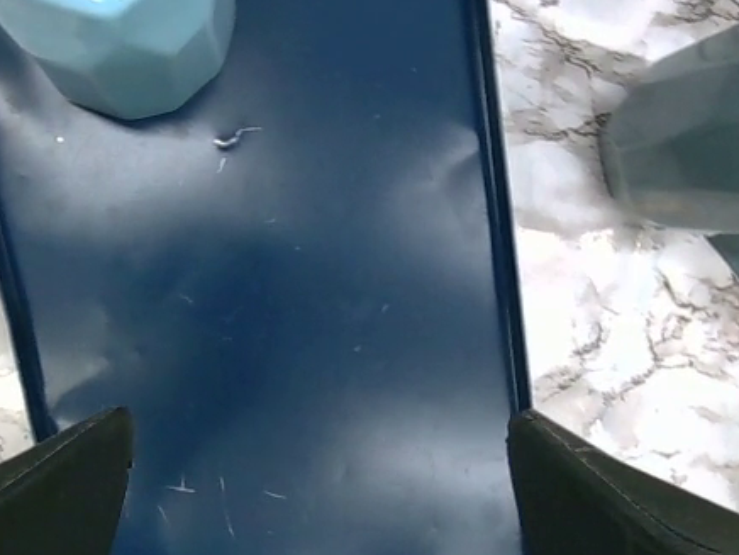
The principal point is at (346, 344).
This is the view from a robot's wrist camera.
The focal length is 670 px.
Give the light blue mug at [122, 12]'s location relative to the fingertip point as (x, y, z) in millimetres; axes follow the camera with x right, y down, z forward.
(-48, -100, 12)

